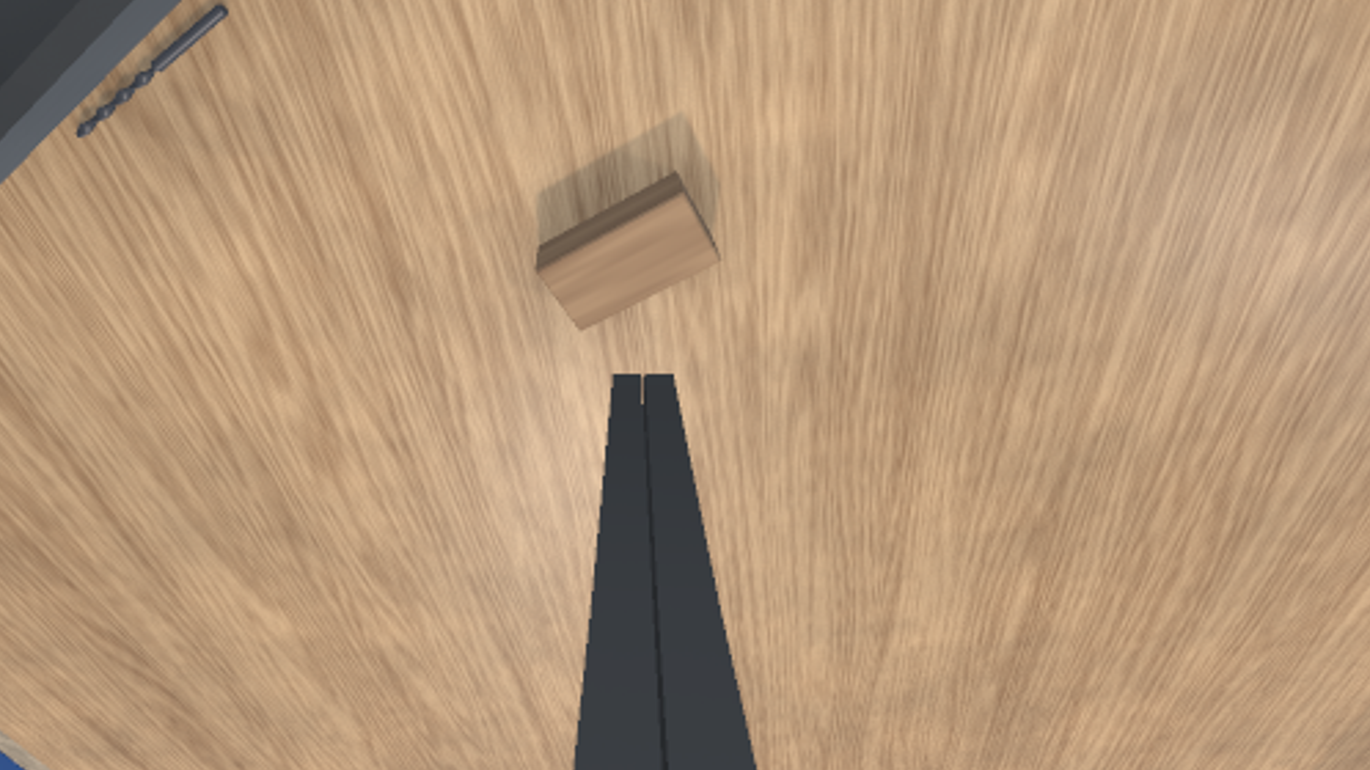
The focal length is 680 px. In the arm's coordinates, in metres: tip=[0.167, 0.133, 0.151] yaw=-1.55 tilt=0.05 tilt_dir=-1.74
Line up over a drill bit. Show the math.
Drill bit: pixel (158, 67)
Where the gripper would land: (627, 273)
Error right in the picture ~ -0.125 m
Error up in the picture ~ 0.058 m
Picture right, in the arm's axes = (cos(yaw), sin(yaw)) = (cos(-1.55), sin(-1.55)) = (0.021, -1.000)
Picture up, in the arm's axes = (-sin(yaw), cos(yaw)) = (1.000, 0.021)
Move = error right * picture right + error up * picture up = -0.125 * (0.021, -1.000) + 0.058 * (1.000, 0.021) = (0.055, 0.126) m
New position = tip + move = (0.167, 0.133) + (0.055, 0.126) = (0.222, 0.259) m
Length of the move = sqrt(0.055**2 + 0.126**2) = 0.137 m
Already lined up (within 0.02 m)? 0.137 >= 0.02, so no
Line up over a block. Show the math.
Block: pixel (628, 251)
Where the gripper would land: (627, 273)
Error right in the picture ~ 0.000 m
Error up in the picture ~ 0.007 m
Picture right, in the arm's axes = (cos(yaw), sin(yaw)) = (cos(-1.55), sin(-1.55)) = (0.021, -1.000)
Picture up, in the arm's axes = (-sin(yaw), cos(yaw)) = (1.000, 0.021)
Move = error right * picture right + error up * picture up = 0.000 * (0.021, -1.000) + 0.007 * (1.000, 0.021) = (0.007, 0.000) m
New position = tip + move = (0.167, 0.133) + (0.007, 0.000) = (0.174, 0.133) m
Length of the move = sqrt(0.007**2 + 0.000**2) = 0.007 m
Already lined up (within 0.02 m)? 0.007 < 0.02, so yes
